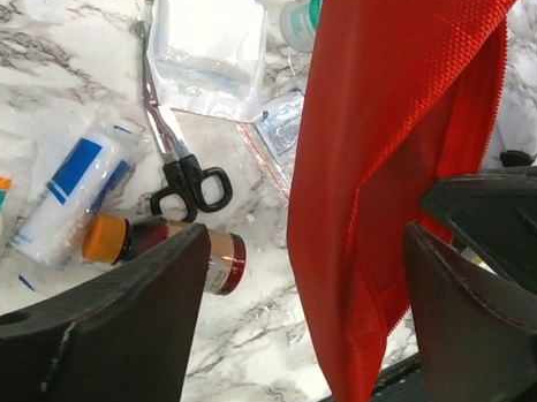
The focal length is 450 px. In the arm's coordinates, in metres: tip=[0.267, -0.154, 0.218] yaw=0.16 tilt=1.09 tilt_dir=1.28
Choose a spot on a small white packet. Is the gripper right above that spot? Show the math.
Small white packet: pixel (209, 27)
Going straight down, the gripper lands at: (306, 233)
Error right in the picture ≈ 0.056 m, ignoring height (the point only appears left of the landing spot because of the viewpoint)
Error up in the picture ≈ 0.143 m
Picture right, in the arm's axes = (cos(yaw), sin(yaw)) = (cos(0.16), sin(0.16)) = (0.987, 0.159)
Picture up, in the arm's axes = (-sin(yaw), cos(yaw)) = (-0.159, 0.987)
Move = error right × picture right + error up × picture up = 0.056 × (0.987, 0.159) + 0.143 × (-0.159, 0.987) = (0.033, 0.150) m
Goal = tip + move = (0.267, -0.154) + (0.033, 0.150) = (0.300, -0.004) m
Length of the move = √(0.033² + 0.150²) = 0.154 m
Lined up (within 0.02 m)? 0.154 ≥ 0.02, so no
